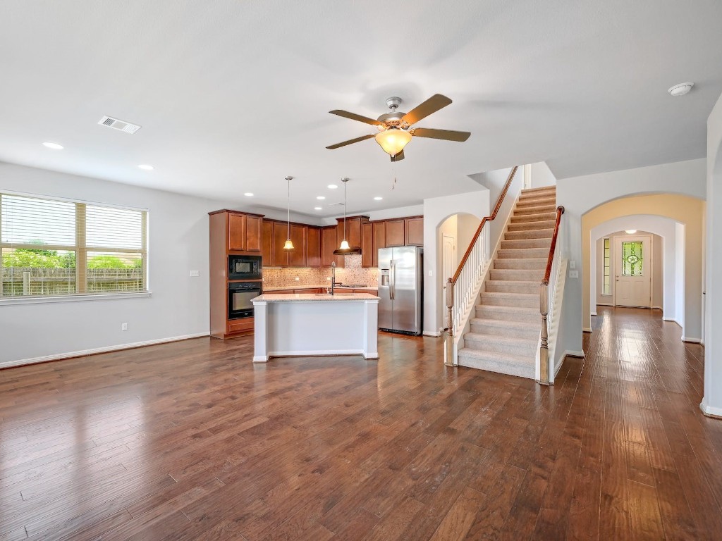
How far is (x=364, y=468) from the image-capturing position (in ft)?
7.47

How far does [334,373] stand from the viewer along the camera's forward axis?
427cm

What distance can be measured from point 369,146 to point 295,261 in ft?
15.3

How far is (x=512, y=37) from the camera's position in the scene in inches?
82.7

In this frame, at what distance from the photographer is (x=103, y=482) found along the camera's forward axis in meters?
2.04

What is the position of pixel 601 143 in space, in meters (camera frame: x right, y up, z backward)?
(2.64, 1.40, -3.90)

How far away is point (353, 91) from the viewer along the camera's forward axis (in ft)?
8.69

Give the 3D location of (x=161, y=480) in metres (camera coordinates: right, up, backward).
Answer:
(-1.26, -1.32, -2.08)

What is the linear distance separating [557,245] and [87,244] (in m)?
7.02

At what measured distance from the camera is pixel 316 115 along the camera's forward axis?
306 cm

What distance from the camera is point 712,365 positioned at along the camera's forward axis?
317 centimetres

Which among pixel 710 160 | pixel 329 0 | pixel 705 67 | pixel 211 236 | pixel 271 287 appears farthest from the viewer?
pixel 271 287

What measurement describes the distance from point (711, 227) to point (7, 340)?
7.89 metres

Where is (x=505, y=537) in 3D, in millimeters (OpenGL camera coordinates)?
(706, -1320, -1724)

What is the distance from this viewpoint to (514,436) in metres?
2.76

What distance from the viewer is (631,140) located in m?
3.82

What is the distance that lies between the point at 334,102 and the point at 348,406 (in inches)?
108

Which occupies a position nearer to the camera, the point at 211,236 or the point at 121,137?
the point at 121,137

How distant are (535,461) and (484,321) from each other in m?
2.70

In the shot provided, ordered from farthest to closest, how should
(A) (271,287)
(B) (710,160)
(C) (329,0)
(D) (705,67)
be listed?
(A) (271,287) > (B) (710,160) > (D) (705,67) > (C) (329,0)

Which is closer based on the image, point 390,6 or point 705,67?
point 390,6

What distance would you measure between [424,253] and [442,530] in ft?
18.0

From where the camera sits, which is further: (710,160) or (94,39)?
(710,160)
